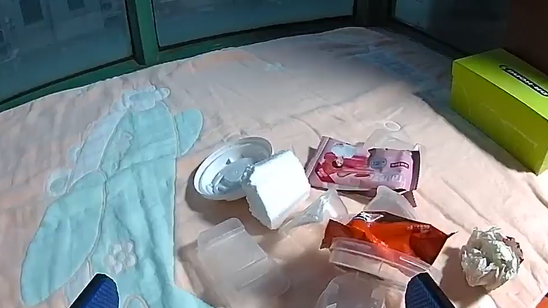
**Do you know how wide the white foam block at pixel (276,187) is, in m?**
About 0.069 m

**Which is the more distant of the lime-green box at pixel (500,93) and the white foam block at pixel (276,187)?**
The lime-green box

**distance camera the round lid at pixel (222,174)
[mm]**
About 407 mm

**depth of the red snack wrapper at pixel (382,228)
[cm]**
About 25.1 cm

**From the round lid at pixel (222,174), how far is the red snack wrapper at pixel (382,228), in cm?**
About 21.0 cm

